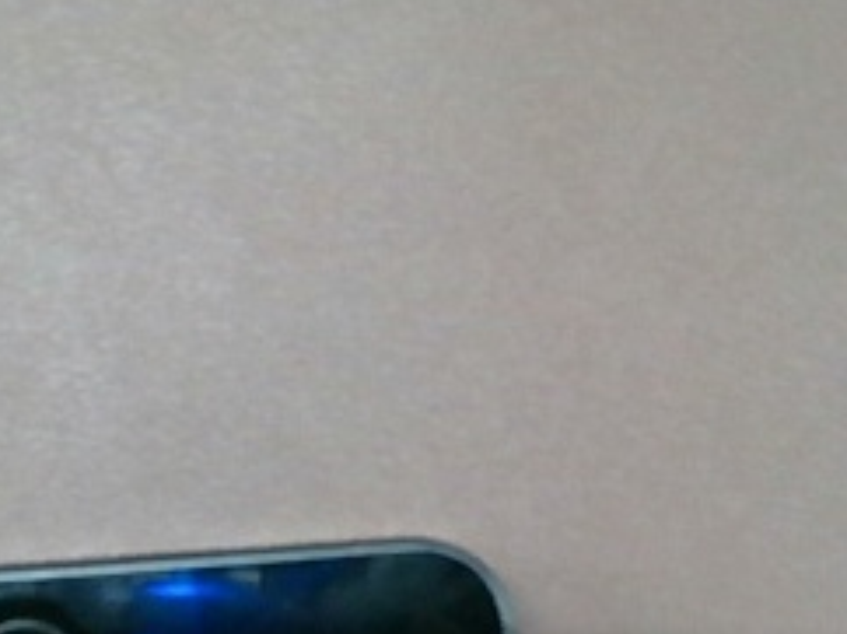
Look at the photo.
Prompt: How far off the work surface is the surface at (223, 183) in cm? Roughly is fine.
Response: 0 centimeters.

